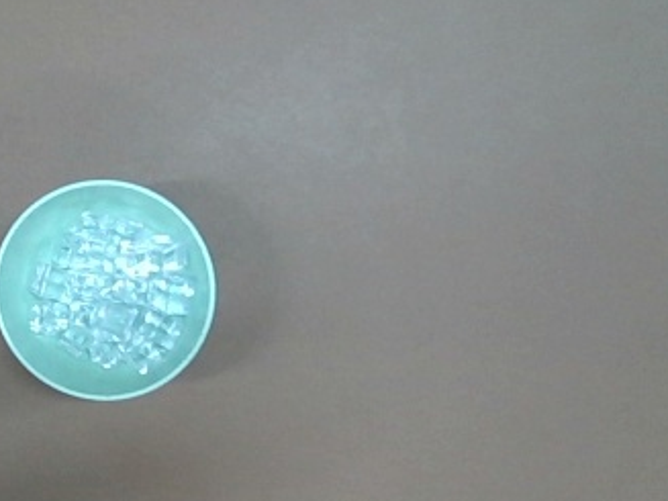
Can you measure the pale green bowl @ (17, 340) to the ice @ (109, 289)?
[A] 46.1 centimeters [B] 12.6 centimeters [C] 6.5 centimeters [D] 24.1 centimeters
C

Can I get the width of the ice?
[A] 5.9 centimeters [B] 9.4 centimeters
B

